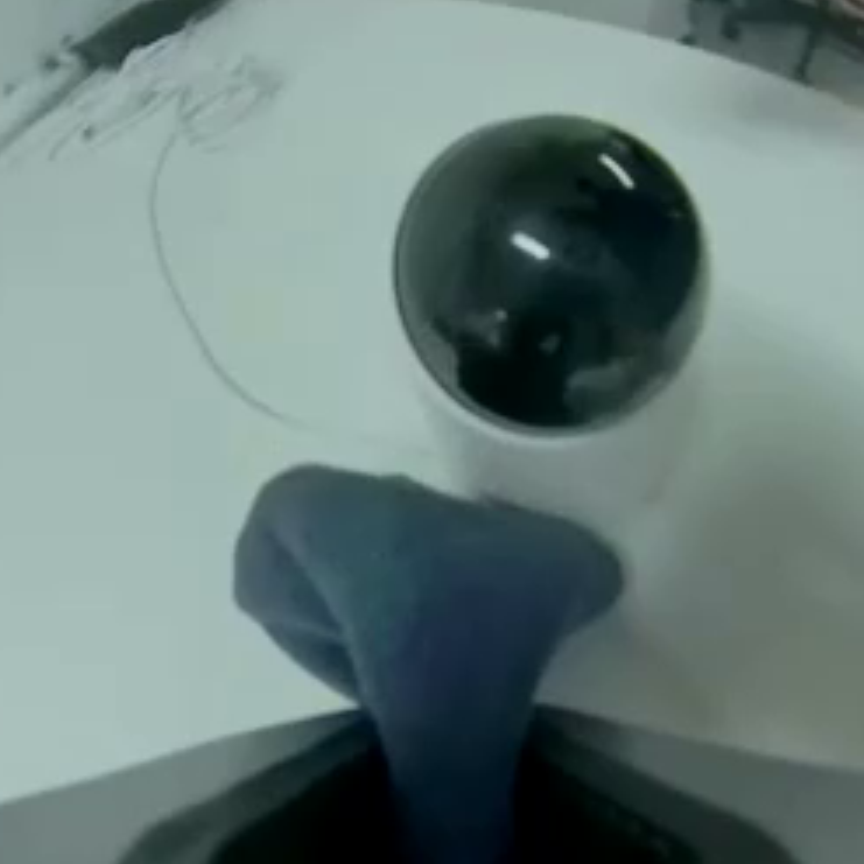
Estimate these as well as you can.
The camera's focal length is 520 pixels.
To fit around the glossy black dome, the fingers should spread 54 millimetres.
